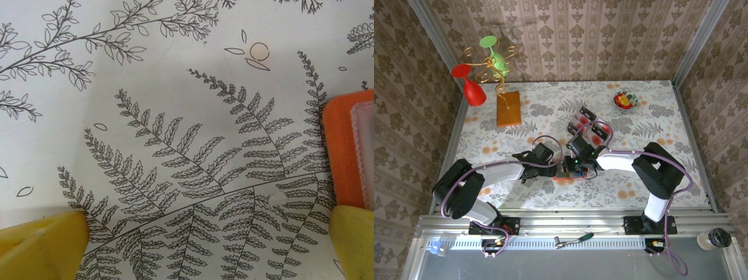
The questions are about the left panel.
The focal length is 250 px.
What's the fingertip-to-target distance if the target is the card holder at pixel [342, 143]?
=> 2.3 inches.
